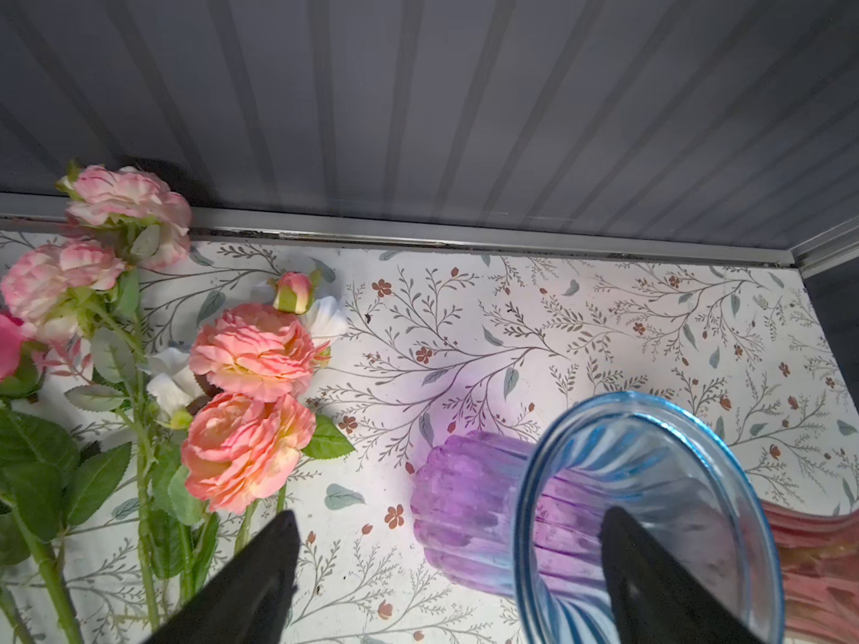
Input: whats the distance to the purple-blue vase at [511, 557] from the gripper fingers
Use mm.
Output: Something like 30 millimeters.
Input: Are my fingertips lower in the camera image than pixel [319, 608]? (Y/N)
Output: N.
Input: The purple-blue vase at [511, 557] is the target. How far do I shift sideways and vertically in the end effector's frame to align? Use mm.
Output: You'd move 20 millimeters to the right and 22 millimeters down.
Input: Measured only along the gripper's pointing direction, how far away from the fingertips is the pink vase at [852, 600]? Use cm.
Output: It's 2.6 centimeters.
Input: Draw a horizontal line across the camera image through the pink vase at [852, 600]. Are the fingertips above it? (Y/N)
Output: Y.
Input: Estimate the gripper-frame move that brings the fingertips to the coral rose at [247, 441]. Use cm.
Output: The hand-frame displacement from the fingertips to the coral rose at [247, 441] is 12.0 centimeters to the left, 7.0 centimeters down and 10.5 centimeters forward.
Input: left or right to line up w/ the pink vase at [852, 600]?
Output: Right, judging by the image.
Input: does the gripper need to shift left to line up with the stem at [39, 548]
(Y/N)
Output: Y
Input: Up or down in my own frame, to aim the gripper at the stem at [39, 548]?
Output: In the gripper's own frame, the vertical direction toward the stem at [39, 548] is down.
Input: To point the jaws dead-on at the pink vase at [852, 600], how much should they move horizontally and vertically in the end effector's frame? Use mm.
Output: The sideways and vertical offset from the gripper's axis to the pink vase at [852, 600] is 176 millimeters to the right and 84 millimeters down.
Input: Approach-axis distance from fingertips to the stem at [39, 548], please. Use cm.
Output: The stem at [39, 548]: 8.2 centimeters.
